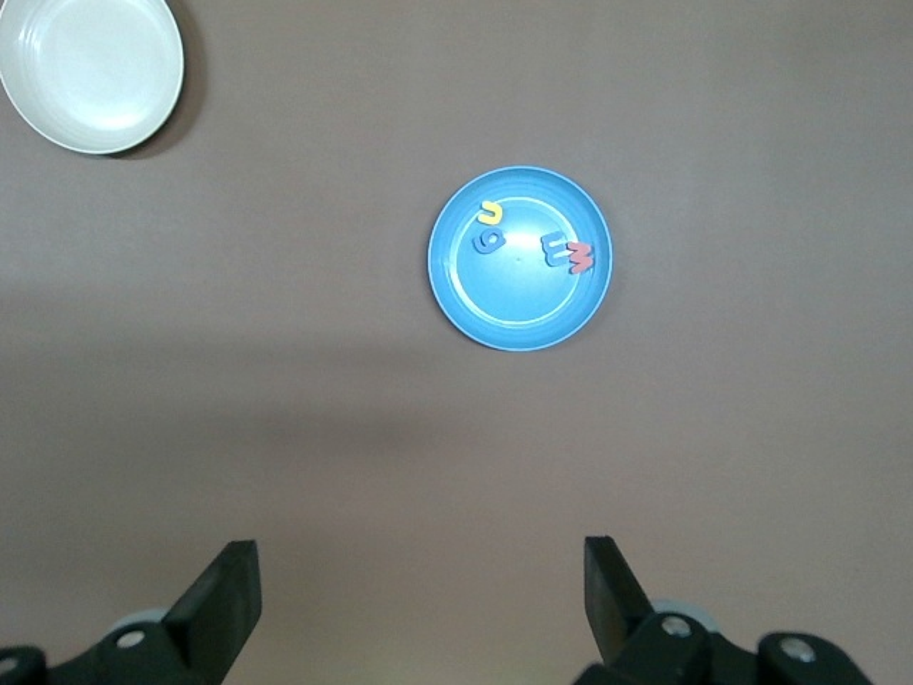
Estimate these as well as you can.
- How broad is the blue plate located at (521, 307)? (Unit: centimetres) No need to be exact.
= 20
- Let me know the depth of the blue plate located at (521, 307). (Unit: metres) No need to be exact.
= 0.62
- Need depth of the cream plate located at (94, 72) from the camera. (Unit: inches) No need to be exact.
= 23
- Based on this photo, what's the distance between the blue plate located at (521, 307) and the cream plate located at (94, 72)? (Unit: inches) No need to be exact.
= 21
